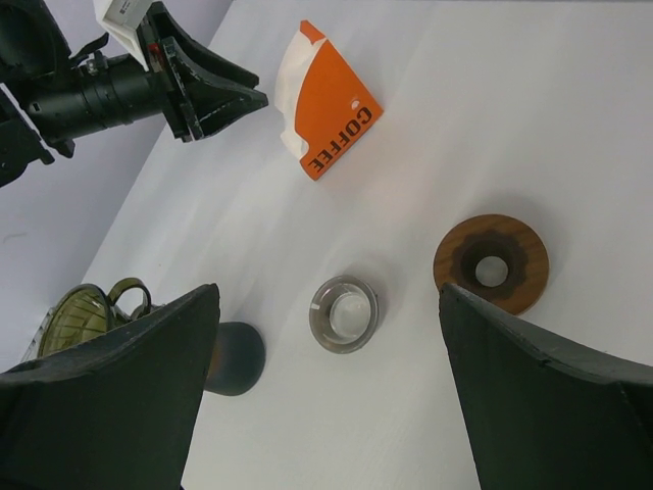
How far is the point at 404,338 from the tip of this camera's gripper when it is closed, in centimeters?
27.6

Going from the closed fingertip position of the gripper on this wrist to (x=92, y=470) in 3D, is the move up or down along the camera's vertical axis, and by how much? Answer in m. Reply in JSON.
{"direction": "down", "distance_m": 0.025}

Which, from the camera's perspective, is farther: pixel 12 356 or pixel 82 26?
pixel 12 356

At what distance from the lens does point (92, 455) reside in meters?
0.072

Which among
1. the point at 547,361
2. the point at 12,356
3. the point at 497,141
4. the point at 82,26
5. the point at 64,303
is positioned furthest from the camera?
the point at 12,356

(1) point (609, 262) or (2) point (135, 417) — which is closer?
(2) point (135, 417)

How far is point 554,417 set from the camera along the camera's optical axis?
0.072 meters

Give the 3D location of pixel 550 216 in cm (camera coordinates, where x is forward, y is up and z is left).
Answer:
(36.7, 2.8, -20.3)

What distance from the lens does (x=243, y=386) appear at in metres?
0.467

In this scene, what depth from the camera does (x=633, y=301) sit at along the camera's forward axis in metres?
0.317

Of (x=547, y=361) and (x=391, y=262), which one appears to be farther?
(x=391, y=262)

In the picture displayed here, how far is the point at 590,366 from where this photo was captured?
0.072m

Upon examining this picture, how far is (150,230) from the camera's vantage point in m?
0.686

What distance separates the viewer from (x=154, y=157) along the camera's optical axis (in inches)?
29.45

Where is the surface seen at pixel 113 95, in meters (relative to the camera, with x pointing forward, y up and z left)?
(0.344, 0.132, 0.189)

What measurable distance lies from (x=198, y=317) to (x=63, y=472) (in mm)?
61

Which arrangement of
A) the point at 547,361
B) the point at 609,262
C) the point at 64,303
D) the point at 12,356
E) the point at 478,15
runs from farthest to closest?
the point at 12,356 → the point at 478,15 → the point at 64,303 → the point at 609,262 → the point at 547,361

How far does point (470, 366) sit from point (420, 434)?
0.292m

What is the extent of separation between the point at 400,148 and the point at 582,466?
1.427 ft

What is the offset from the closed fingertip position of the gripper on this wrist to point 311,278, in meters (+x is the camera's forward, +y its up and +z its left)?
(0.335, -0.020, 0.022)

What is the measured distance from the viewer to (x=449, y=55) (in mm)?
477

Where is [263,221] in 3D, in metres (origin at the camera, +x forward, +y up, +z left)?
(0.554, 0.037, 0.093)

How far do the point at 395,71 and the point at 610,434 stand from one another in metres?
0.520

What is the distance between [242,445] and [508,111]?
0.478 meters

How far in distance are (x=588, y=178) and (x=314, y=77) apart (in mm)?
283

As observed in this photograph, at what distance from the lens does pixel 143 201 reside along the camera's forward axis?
2.373 feet

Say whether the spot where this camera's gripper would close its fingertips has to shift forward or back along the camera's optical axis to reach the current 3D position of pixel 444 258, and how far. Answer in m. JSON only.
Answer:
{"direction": "forward", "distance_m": 0.232}
